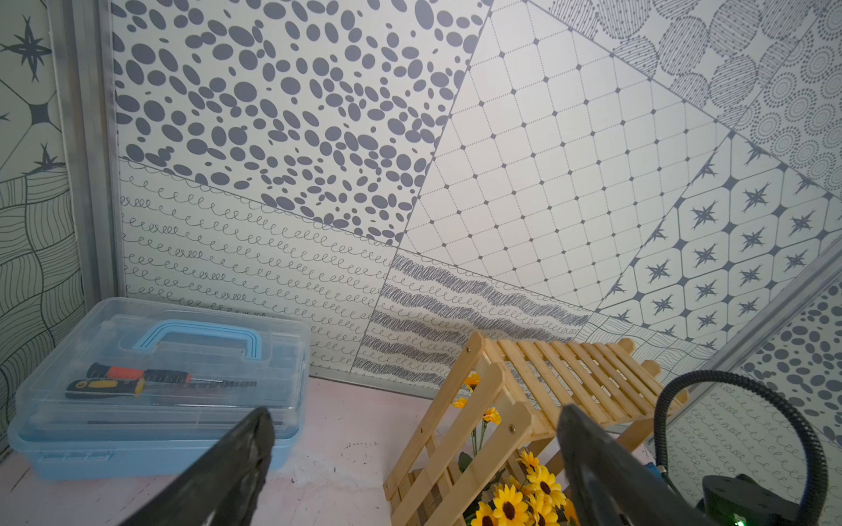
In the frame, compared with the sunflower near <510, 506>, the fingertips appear higher.
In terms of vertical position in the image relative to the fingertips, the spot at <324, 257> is further up.
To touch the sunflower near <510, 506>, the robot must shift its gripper 0.09 m right, 0.25 m down and 0.09 m forward.
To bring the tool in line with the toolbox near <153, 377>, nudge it left.
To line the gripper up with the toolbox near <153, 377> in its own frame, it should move 0.31 m left and 0.18 m down.
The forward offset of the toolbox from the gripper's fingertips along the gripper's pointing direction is 0.18 m.
